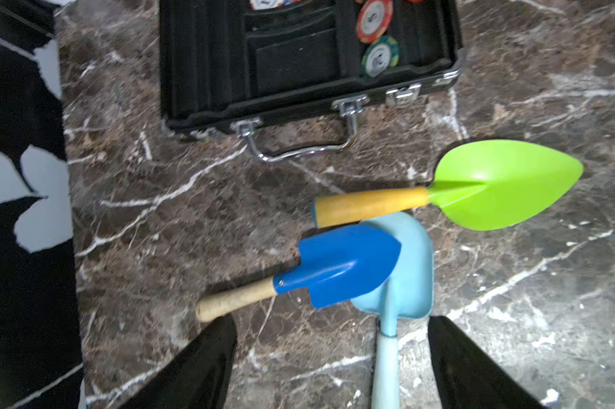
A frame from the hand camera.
Sweeping a vertical line from the image's left edge toward its right, would it reach the green shovel at (498, 179) before the blue shovel at (349, 256)? Format: JSON
=> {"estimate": "no"}
If a robot that mixes up left and right were told to grab the one on the left in this view, which of the blue shovel at (349, 256) or the green shovel at (498, 179) would it grab? Format: JSON
=> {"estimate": "the green shovel"}
